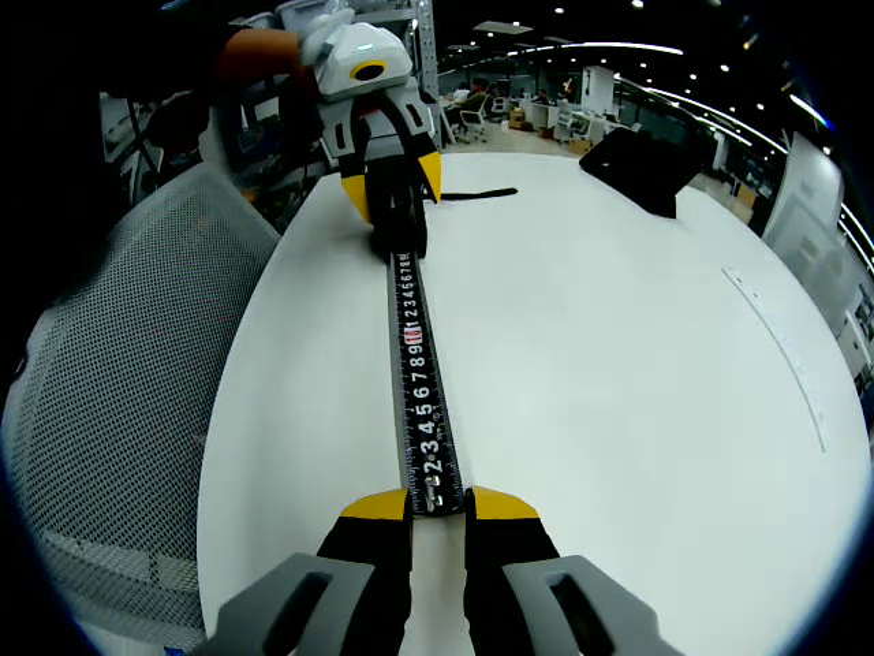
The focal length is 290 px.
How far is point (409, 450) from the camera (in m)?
0.128
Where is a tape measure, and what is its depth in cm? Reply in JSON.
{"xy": [434, 485], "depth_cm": 11.5}
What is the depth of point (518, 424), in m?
0.150
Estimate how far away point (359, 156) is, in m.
0.220
